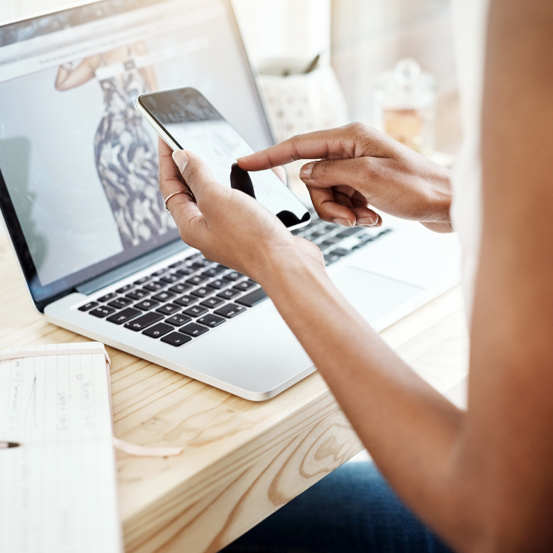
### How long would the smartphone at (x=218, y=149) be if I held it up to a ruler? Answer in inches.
6.1 in

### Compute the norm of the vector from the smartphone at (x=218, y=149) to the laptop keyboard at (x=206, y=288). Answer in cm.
10.5 cm

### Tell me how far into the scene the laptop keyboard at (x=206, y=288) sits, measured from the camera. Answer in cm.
70.7 cm

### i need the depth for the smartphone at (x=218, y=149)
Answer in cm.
69.3 cm

